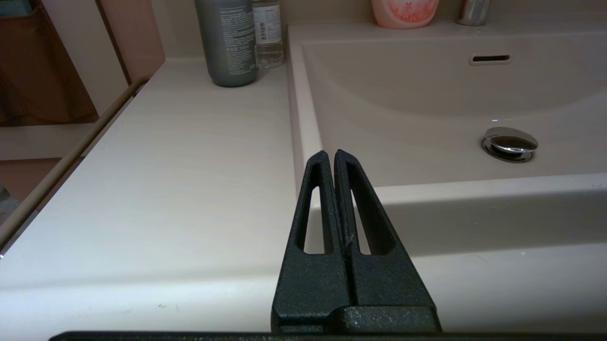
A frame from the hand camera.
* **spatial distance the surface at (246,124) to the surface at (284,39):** 237 mm
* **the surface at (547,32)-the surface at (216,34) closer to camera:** the surface at (216,34)
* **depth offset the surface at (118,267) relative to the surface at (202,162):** -97 mm
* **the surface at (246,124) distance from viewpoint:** 376 mm
